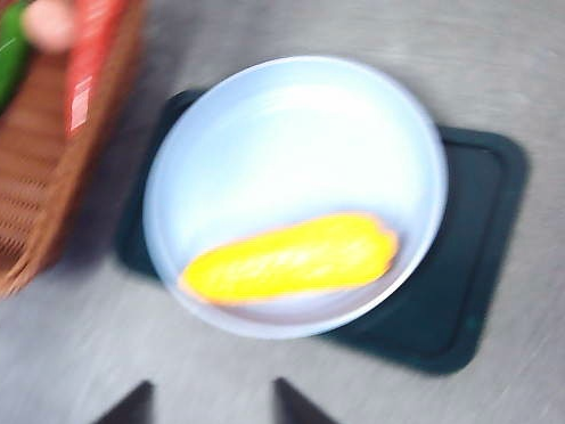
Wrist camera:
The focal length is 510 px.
How far is the pepper near (x=10, y=54) in front of your fingers, counting only the gripper's forward direction? A rough figure will do.
Looks like 15 inches.
By how much, and which way, is the black rectangular tray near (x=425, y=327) off to the side of the gripper? A rough figure will do.
It comes to 5 inches to the right.
In the left-right direction, how far is the pepper near (x=10, y=54) from the fingers? A rough figure will do.
I'd say 7 inches to the left.
How far is the pepper near (x=10, y=54) from the tool's pointing line, up or down, in the wrist camera image? A rough figure will do.
Just 3 inches up.
How far in front of the tool tip does the black rectangular tray sit along the tool axis, ignoring sideways offset? A rough figure will do.
About 7 inches, forward only.
